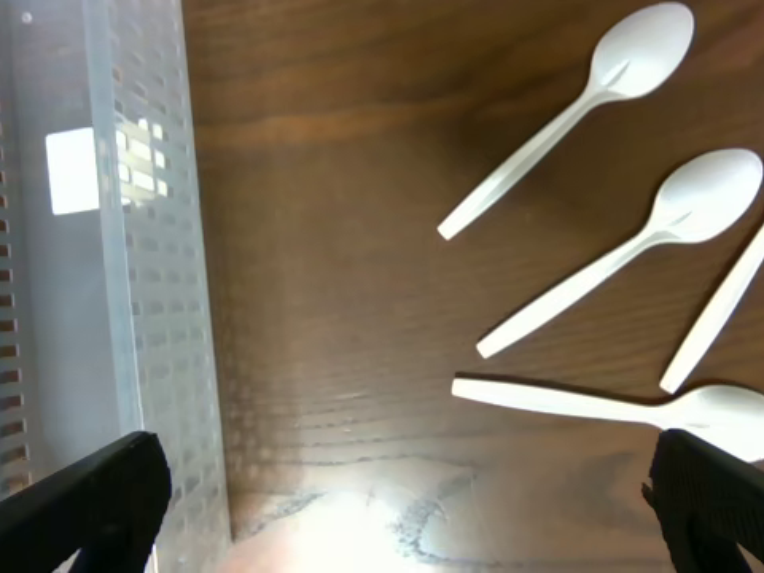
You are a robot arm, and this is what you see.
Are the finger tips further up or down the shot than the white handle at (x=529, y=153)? Down
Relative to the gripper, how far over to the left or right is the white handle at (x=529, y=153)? Right 64 millimeters
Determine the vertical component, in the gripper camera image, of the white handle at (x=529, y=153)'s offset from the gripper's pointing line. Up 23 millimeters
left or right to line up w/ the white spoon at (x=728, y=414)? Right
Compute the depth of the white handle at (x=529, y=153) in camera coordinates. 262 millimeters
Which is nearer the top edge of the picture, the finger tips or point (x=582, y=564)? The finger tips
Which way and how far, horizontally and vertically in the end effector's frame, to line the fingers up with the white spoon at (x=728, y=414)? Right 159 millimeters; down 90 millimeters
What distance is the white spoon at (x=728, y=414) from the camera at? 249 millimeters
